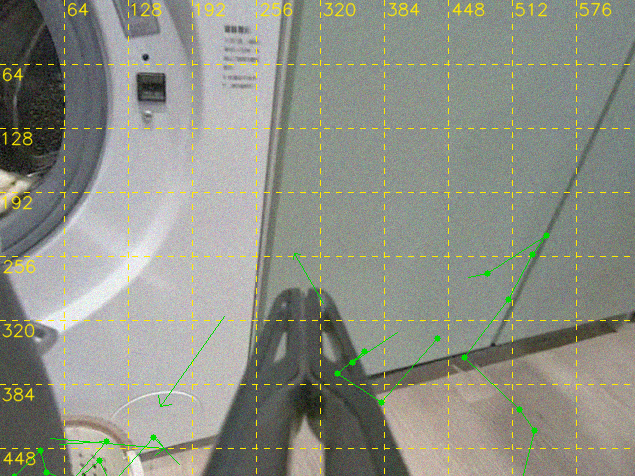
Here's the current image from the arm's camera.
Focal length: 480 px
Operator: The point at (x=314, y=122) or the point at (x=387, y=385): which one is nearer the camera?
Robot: point at (x=314, y=122)
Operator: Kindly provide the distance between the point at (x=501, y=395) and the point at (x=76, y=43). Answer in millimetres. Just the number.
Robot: 807
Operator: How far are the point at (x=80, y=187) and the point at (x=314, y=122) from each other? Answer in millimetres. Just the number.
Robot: 201
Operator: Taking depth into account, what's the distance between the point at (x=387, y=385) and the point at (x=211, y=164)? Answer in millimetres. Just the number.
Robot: 532
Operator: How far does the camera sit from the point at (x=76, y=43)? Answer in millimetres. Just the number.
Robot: 319
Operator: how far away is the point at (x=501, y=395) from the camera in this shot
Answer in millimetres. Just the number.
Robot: 823
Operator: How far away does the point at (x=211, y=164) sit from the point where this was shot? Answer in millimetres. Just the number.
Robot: 395
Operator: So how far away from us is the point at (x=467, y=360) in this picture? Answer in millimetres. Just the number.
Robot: 874
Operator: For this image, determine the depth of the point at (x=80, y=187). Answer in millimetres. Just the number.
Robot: 382
